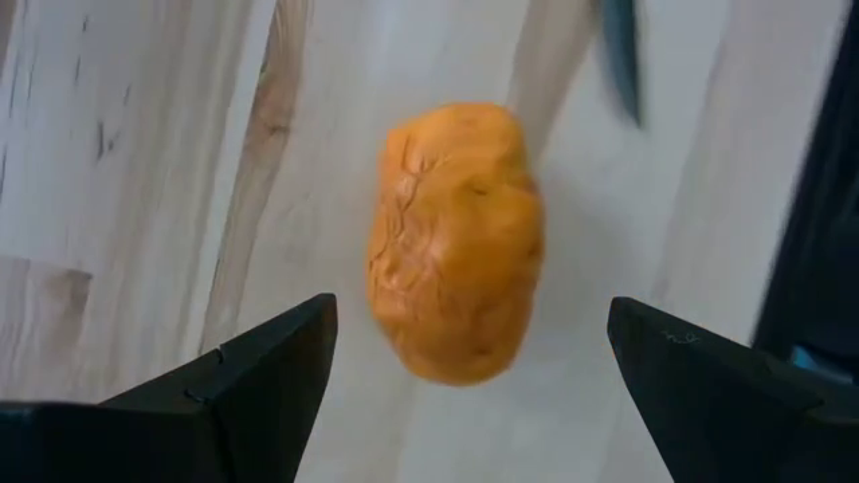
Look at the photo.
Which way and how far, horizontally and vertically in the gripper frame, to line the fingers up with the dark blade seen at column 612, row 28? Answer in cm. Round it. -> Right 6 centimetres, up 8 centimetres.
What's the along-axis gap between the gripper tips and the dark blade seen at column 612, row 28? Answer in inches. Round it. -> ~4 inches.
